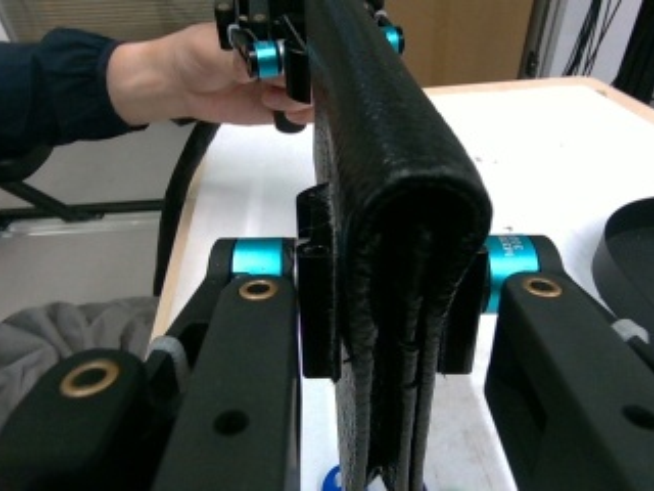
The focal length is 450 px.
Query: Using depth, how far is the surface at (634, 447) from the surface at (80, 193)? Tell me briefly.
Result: The straight-line distance between the surface at (634, 447) and the surface at (80, 193) is 195.8 cm.
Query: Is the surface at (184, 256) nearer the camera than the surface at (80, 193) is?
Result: yes
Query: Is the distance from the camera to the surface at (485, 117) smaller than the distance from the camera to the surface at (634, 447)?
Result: no
